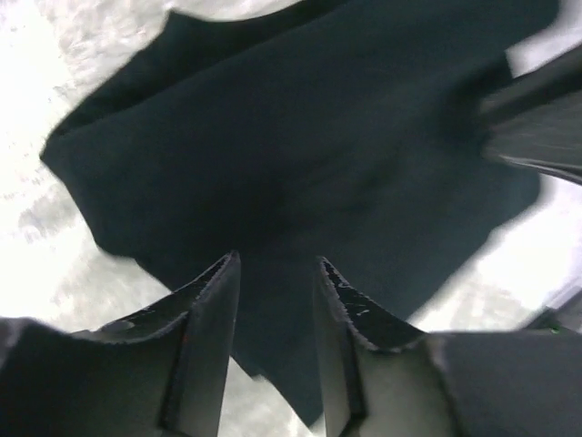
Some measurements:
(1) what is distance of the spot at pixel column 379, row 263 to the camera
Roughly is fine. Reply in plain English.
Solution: About 0.22 meters from the camera.
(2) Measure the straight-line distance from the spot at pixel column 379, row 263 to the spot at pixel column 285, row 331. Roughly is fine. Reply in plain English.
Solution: They're about 0.07 meters apart.
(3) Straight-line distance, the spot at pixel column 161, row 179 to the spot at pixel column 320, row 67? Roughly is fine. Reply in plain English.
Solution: I'd say 0.10 meters.
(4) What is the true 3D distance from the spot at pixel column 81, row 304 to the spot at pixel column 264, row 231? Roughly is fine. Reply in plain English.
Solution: My estimate is 0.10 meters.
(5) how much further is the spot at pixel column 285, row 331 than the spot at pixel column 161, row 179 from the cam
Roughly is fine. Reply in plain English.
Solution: The spot at pixel column 285, row 331 sits 0.04 meters further back.
